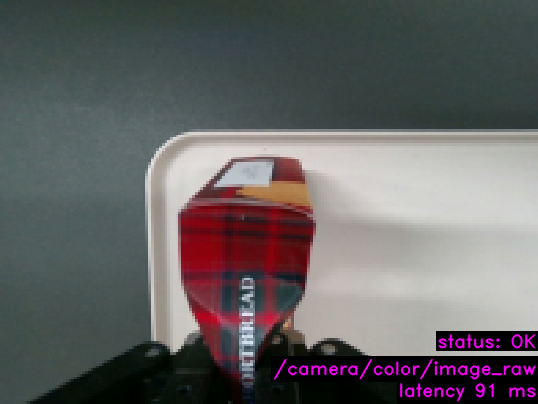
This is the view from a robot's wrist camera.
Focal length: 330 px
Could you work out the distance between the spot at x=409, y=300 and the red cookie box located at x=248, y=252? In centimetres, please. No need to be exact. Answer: approximately 18 cm
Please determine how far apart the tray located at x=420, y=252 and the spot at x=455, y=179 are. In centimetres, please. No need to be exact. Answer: approximately 6 cm
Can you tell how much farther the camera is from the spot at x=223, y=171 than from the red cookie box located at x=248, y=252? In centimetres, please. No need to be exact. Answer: approximately 4 cm
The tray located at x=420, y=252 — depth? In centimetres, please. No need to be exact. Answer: approximately 23 cm
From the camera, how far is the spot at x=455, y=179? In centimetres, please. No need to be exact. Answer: approximately 22 cm
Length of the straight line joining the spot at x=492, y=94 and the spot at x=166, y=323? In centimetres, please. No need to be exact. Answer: approximately 27 cm
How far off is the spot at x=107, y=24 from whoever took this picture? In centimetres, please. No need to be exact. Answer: approximately 22 cm
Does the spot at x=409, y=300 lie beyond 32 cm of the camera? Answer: no
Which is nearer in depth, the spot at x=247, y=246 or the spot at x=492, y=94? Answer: the spot at x=247, y=246
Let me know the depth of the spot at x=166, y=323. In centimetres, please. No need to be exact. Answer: approximately 23 cm
